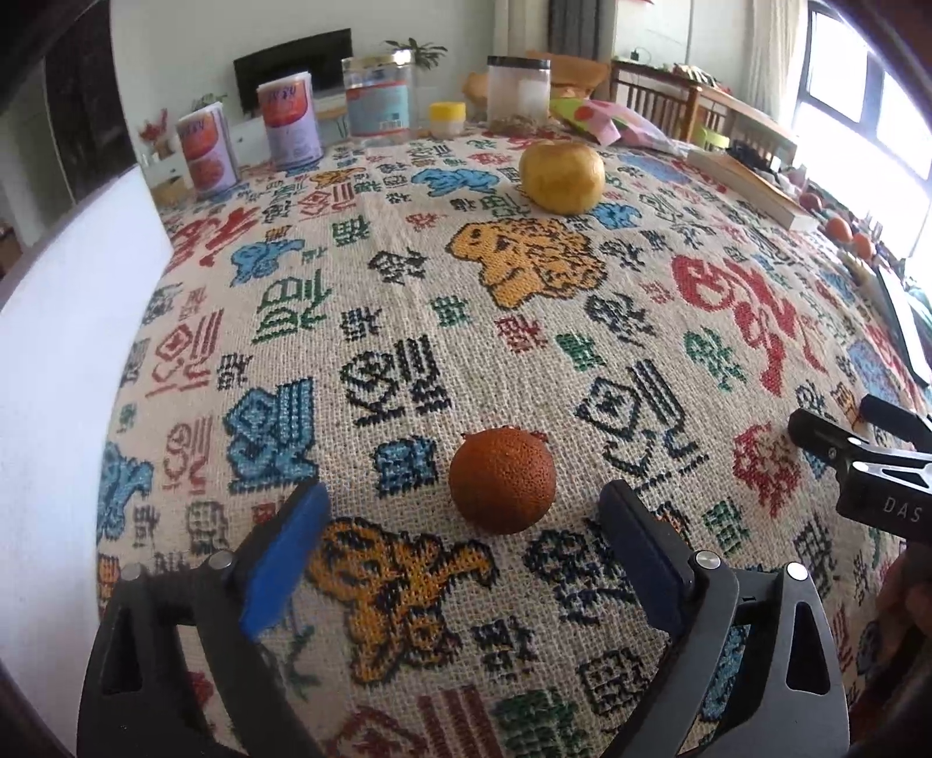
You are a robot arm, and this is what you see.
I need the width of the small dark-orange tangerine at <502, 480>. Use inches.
1.2 in.
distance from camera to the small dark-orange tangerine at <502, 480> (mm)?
93 mm.
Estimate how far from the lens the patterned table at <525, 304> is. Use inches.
6.8 in.
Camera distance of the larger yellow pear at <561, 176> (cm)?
20.8 cm.
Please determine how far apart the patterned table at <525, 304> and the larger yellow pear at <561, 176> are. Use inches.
4.4 in.
